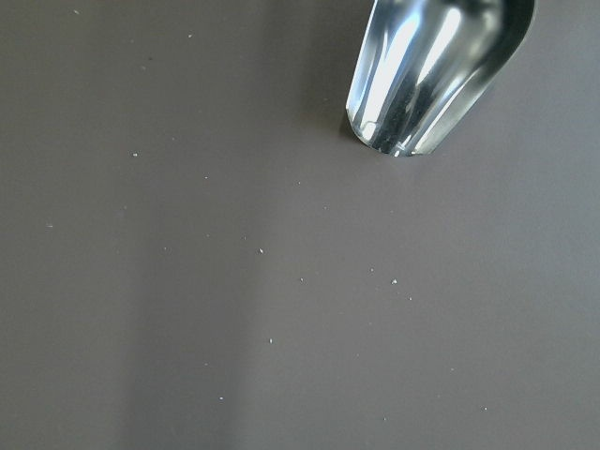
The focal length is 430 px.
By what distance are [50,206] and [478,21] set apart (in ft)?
1.10

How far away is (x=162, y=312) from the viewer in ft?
1.09

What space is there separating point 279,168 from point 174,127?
0.08 meters

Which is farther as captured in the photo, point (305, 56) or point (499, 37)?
point (305, 56)

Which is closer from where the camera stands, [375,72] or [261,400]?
[375,72]

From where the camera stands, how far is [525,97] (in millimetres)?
317

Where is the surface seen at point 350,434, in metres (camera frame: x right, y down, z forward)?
(0.038, 0.164, 0.337)

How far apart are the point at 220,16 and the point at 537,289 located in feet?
1.02

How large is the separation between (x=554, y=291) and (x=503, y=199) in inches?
3.15

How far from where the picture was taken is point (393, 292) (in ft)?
1.08

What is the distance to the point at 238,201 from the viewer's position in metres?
0.33

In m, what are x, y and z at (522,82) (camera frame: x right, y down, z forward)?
(0.162, -0.103, 0.316)

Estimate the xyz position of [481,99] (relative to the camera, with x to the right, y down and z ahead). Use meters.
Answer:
(0.132, -0.091, 0.317)

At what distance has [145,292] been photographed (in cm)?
33.2

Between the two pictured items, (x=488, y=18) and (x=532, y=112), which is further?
(x=532, y=112)

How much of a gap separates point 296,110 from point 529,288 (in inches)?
8.65

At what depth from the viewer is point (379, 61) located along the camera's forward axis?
296mm

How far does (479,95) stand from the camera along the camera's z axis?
298 mm

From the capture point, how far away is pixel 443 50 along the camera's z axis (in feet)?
0.97

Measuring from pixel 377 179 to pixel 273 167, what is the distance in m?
0.08

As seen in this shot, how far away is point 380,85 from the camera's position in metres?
0.30
